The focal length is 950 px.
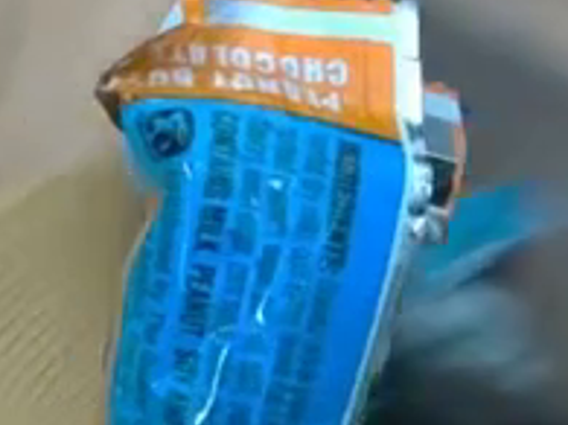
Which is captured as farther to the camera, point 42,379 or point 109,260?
point 109,260

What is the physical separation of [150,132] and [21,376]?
0.836ft

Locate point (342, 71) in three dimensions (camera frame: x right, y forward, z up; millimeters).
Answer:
(5, 87, 12)

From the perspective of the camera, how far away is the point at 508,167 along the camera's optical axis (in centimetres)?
47.5

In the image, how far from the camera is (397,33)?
0.301 ft

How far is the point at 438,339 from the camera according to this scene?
0.371m

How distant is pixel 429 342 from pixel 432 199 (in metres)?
0.291

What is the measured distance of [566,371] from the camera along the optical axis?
16.20 inches

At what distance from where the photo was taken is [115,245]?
13.90 inches

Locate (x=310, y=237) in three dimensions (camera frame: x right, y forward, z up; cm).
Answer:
(0.2, 8.2, -0.2)

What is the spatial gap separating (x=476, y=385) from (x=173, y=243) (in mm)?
307

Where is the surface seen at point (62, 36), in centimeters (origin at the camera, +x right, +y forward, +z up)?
(-8.7, 37.1, 6.9)

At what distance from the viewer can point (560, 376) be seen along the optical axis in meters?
0.409

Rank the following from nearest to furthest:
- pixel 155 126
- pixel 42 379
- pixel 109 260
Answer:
pixel 155 126
pixel 42 379
pixel 109 260

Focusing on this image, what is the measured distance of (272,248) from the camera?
0.081m

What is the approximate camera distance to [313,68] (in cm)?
8.7

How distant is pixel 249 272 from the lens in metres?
0.081

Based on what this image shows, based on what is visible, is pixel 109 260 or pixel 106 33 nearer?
pixel 109 260

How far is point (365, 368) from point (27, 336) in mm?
260

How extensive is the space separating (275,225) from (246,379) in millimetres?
13

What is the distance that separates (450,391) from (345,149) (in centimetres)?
30.0

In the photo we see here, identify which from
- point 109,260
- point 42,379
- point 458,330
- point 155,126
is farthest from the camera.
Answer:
point 458,330
